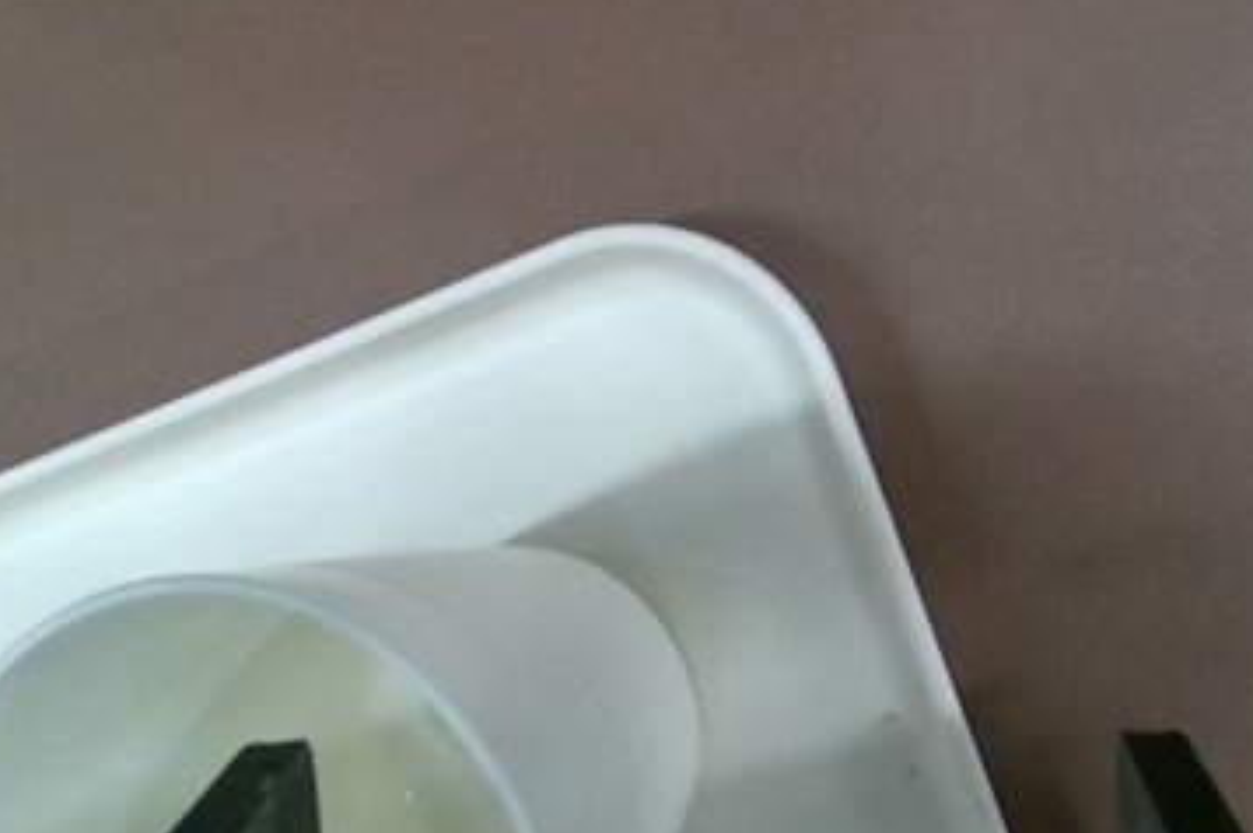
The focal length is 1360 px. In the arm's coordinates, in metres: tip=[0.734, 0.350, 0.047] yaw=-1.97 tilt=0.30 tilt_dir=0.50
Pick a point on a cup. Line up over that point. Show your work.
Cup: pixel (491, 705)
Spot straight below the gripper: (802, 672)
Error right in the picture ≈ -0.017 m
Error up in the picture ≈ 0.012 m (as if seen from straight overhead; perspective puts the point's pixel below the landing spot)
Picture right, in the arm's axes = (cos(yaw), sin(yaw)) = (cos(-1.97), sin(-1.97)) = (-0.389, -0.921)
Picture up, in the arm's axes = (-sin(yaw), cos(yaw)) = (0.921, -0.389)
Move = error right * picture right + error up * picture up = -0.017 * (-0.389, -0.921) + 0.012 * (0.921, -0.389) = (0.018, 0.011) m
New position = tip + move = (0.734, 0.350) + (0.018, 0.011) = (0.752, 0.361) m
Length of the move = sqrt(0.018^2 + 0.011^2) = 0.021 m
Already lined up (within 0.02 m)? 0.021 >= 0.02, so no
